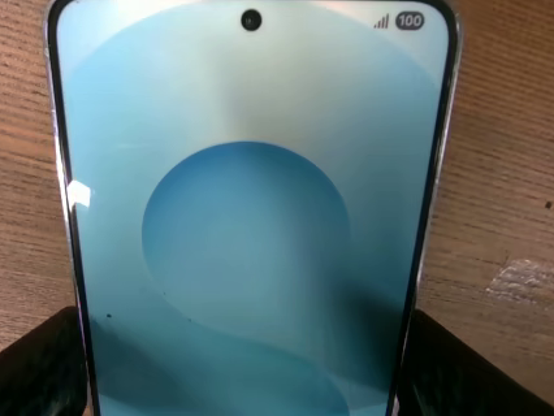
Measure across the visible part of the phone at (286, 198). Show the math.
Physical size ≈ 7.0 cm
Edge pixels: (63, 198), (431, 198)
Size in the image = 431 − 63 = 368 px
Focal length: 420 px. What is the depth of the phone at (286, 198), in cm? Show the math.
Distance = focal length × physical size / size in the image = 420 × 7.0 / 368 = 8.0 cm
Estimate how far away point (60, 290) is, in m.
0.15
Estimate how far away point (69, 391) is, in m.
0.08
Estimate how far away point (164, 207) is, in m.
0.08
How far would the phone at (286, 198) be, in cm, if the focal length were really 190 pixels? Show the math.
Distance = focal length × physical size / size in the image = 190 × 7.0 / 368 = 3.6 cm
